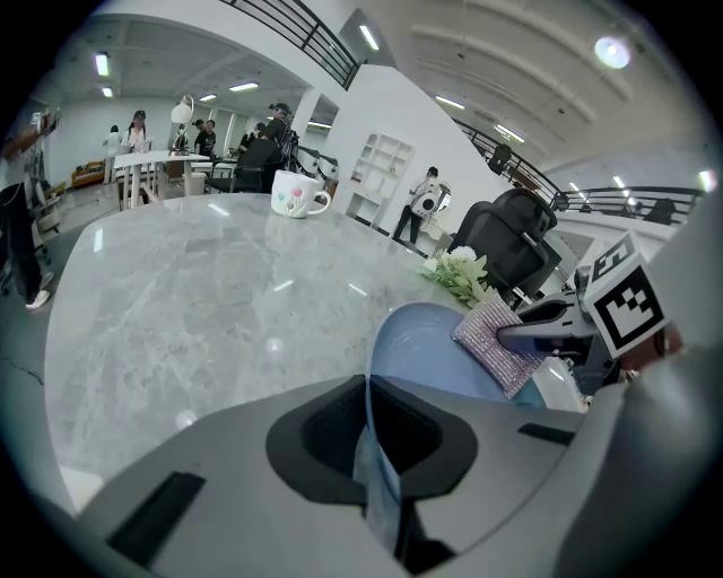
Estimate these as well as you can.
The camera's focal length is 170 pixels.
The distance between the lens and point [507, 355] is 17.5 cm.
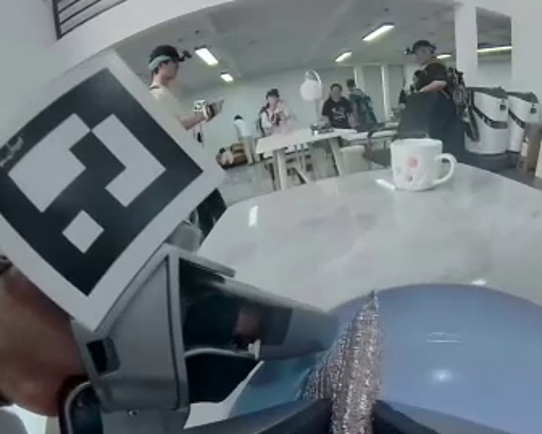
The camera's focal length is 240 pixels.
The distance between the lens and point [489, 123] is 226.5 cm.
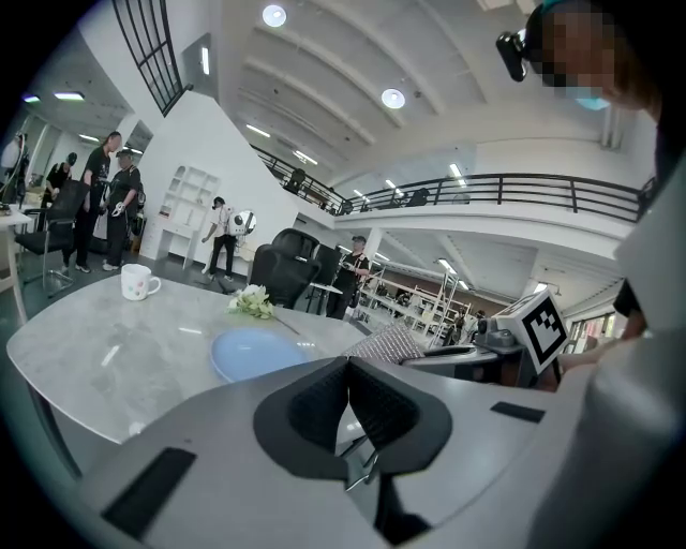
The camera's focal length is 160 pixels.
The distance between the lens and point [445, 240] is 344.8 cm.
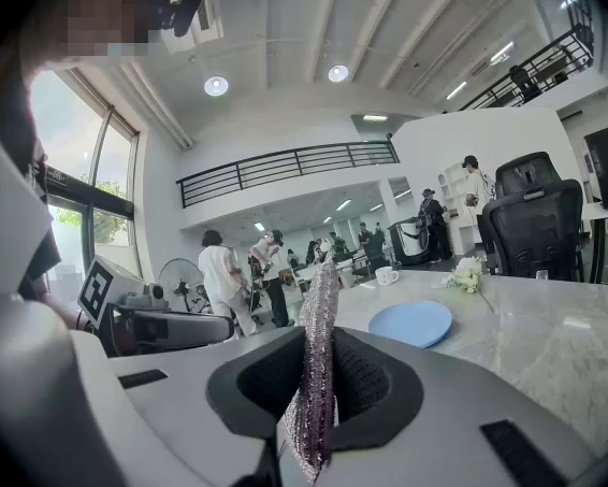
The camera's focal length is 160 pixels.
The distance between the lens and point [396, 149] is 402.1 cm.
